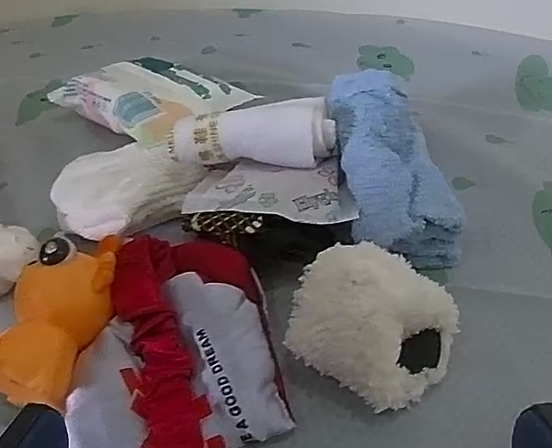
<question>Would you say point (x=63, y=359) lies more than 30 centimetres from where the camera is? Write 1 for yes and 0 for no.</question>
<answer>0</answer>
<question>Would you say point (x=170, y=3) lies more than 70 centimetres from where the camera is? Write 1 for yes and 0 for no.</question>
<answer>0</answer>
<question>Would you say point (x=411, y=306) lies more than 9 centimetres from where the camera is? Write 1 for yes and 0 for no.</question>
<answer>1</answer>
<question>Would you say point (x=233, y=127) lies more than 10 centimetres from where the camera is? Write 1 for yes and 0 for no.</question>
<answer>1</answer>
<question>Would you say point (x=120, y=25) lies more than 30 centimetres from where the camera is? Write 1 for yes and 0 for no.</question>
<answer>1</answer>
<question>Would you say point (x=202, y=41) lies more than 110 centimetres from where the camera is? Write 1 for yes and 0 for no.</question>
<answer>0</answer>
